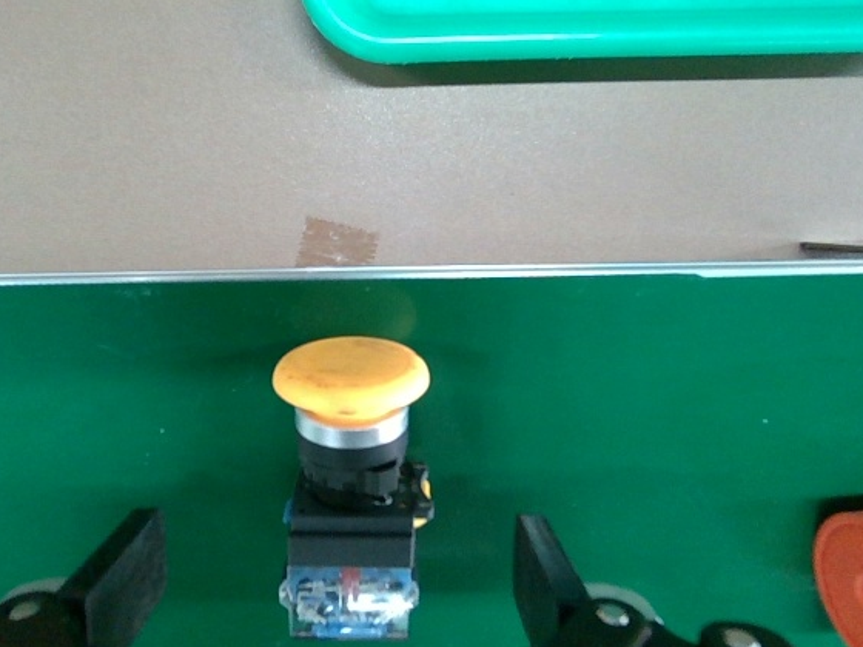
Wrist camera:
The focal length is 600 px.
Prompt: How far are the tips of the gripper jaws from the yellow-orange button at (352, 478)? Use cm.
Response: It measures 2.6 cm.

